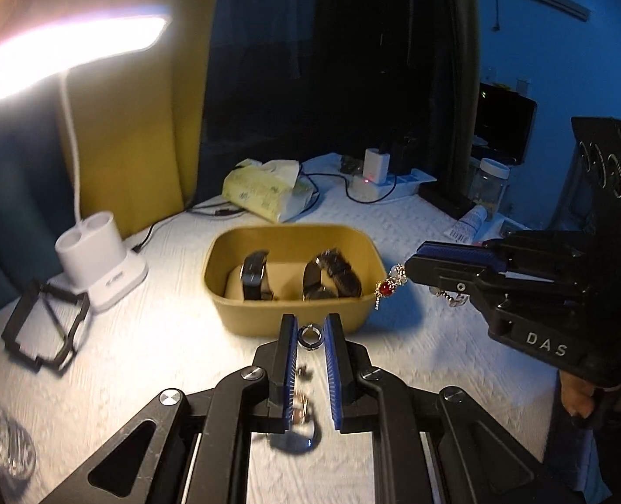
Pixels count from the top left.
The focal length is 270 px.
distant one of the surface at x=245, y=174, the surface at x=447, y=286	The surface at x=245, y=174
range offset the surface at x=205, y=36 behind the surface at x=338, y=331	15.2 centimeters
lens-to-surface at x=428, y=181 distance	51.2 centimeters
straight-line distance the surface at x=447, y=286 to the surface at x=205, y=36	39.9 centimeters
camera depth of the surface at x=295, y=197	39.1 centimeters
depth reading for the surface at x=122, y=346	20.6 centimeters
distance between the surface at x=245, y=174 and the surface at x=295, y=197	8.8 centimeters
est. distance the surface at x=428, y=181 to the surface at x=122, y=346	58.0 centimeters
